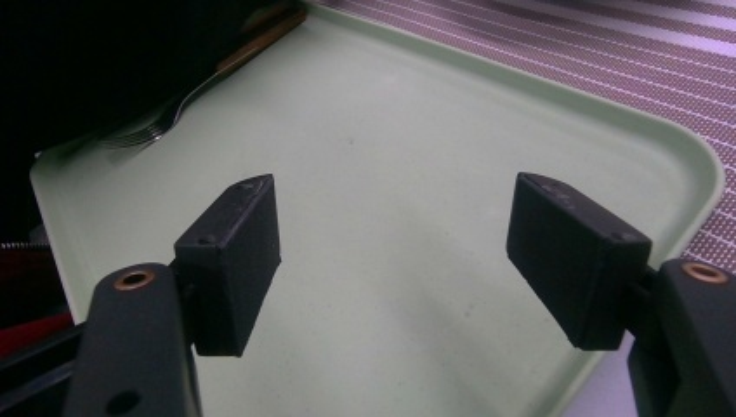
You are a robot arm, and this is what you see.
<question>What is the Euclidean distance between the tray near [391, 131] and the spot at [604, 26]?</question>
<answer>15.7 cm</answer>
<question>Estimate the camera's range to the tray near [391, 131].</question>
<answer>23.1 cm</answer>
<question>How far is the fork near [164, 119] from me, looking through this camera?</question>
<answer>30.2 cm</answer>
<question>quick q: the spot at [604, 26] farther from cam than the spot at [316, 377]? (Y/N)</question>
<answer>Y</answer>
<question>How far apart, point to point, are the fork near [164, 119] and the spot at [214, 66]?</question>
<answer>5.9 cm</answer>
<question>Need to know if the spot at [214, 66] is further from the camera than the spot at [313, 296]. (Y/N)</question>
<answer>Y</answer>
